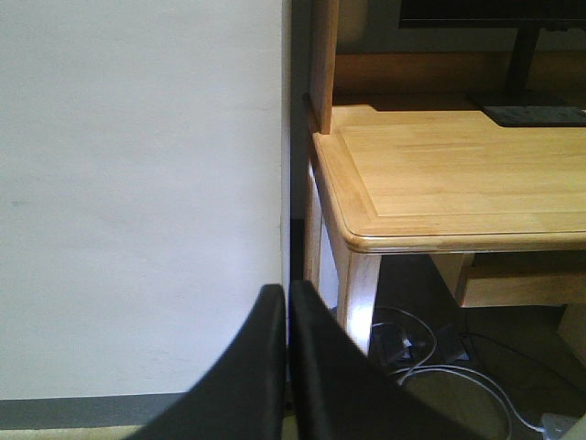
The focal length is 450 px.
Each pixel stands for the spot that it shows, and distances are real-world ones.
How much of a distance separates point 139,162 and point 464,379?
40.23 inches

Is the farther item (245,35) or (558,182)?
(245,35)

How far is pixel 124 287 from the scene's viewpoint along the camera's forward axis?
863 mm

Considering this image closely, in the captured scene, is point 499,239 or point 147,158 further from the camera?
point 147,158

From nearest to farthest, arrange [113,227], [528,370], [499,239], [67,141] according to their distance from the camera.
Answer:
1. [499,239]
2. [67,141]
3. [113,227]
4. [528,370]

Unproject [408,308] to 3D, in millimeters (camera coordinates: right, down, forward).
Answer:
(401, 345, 1449)

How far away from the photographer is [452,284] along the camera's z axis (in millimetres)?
566

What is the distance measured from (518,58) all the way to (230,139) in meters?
0.563

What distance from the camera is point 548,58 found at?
0.925 m

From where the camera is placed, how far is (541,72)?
3.066 feet

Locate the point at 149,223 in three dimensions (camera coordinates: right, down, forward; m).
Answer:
(-0.234, 0.041, 0.797)

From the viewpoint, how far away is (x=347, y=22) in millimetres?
910

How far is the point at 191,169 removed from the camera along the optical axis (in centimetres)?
75.0

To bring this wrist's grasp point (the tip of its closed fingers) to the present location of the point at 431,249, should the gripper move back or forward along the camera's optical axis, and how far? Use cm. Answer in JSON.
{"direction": "forward", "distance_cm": 37.3}

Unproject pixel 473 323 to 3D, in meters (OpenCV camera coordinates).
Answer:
(0.584, 0.376, 1.397)

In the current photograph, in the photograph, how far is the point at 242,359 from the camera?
8.0 centimetres

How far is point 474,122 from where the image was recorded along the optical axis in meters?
0.783

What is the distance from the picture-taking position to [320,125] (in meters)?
0.750

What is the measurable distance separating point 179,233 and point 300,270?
1.505 feet

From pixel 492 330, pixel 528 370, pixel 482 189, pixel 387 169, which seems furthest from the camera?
pixel 492 330

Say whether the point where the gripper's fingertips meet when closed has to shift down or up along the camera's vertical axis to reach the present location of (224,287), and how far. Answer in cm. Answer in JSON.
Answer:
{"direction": "down", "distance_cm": 13.9}

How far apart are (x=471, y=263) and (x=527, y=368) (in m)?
0.933

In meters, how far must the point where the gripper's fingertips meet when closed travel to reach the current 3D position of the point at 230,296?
0.793

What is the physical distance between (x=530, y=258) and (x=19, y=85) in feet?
2.372

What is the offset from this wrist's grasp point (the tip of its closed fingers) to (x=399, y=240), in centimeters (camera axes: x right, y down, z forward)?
(12.5, 1.3, 36.6)

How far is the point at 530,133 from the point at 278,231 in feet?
1.470

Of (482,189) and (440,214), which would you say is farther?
(482,189)
